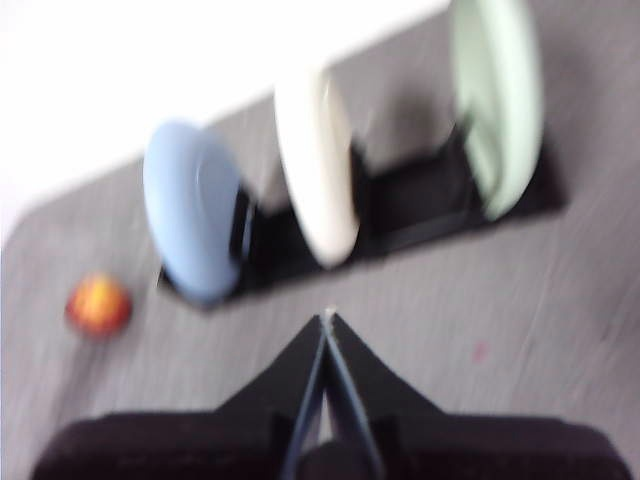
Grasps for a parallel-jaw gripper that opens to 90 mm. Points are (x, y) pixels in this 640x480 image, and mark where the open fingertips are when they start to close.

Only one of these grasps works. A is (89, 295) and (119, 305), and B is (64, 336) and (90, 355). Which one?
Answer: A

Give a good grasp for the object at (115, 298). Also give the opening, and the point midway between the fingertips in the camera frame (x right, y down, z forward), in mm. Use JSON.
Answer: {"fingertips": [[76, 334], [118, 276]], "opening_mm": 86, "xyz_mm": [-298, 86, 586]}

